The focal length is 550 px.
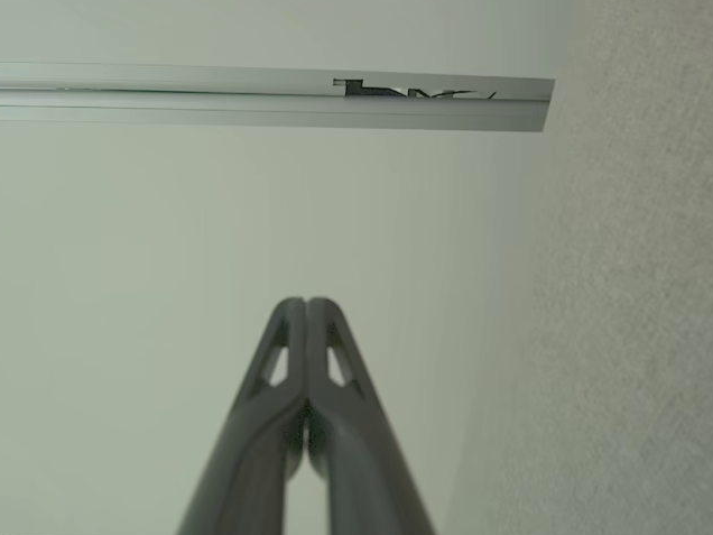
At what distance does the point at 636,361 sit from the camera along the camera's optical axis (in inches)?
9.95

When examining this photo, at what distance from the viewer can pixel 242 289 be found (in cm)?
82.3

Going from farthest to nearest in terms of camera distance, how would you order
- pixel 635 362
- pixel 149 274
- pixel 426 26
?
1. pixel 149 274
2. pixel 426 26
3. pixel 635 362

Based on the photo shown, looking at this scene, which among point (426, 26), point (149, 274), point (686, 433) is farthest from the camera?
point (149, 274)

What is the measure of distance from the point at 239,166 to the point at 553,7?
1.342 feet

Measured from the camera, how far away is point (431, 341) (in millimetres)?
899

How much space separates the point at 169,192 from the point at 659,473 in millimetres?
650

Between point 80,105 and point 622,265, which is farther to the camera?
point 80,105

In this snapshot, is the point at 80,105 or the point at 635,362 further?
the point at 80,105

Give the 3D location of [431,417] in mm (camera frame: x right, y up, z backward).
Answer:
(132, -272, -1006)

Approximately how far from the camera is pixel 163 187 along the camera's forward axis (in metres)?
0.724

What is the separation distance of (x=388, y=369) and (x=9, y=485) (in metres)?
0.837

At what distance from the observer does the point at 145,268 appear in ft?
2.602

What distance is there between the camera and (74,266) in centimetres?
78.5

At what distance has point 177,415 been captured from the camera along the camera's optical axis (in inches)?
38.42

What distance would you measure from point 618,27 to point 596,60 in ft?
0.077

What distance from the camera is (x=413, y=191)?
74.6 cm

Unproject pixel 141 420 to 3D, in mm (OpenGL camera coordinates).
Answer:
(-397, -280, -979)

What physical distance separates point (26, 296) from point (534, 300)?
0.763 metres

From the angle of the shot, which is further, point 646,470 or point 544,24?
point 544,24

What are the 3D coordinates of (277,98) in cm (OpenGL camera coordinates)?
(-9.9, 20.8, -67.6)

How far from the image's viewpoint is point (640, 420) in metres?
0.246

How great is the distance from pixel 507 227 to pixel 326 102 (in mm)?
299
